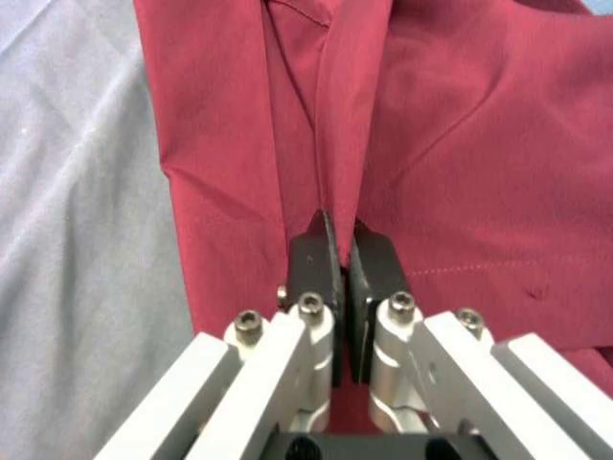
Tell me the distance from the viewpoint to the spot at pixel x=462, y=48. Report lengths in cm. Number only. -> 18.9
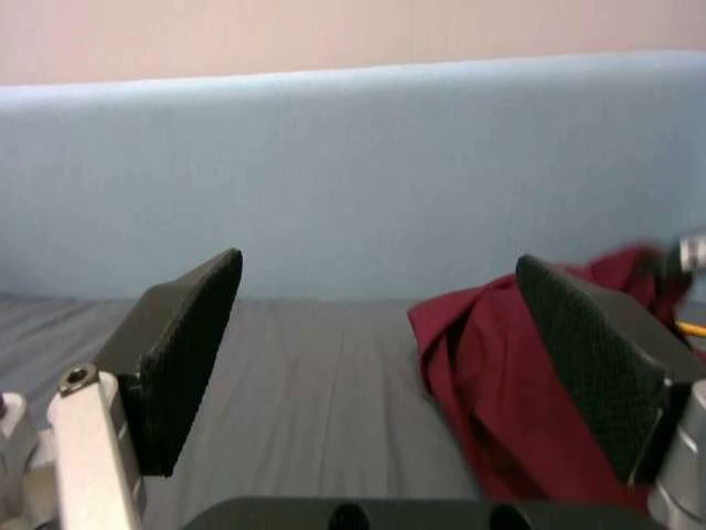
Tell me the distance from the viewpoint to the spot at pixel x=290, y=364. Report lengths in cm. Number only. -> 52.6
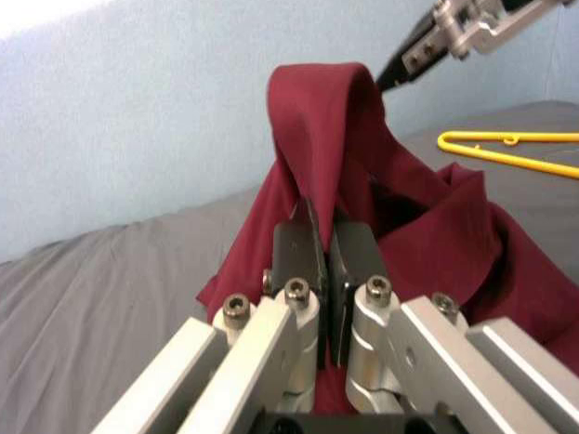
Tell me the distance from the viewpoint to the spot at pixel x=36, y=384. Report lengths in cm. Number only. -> 37.0
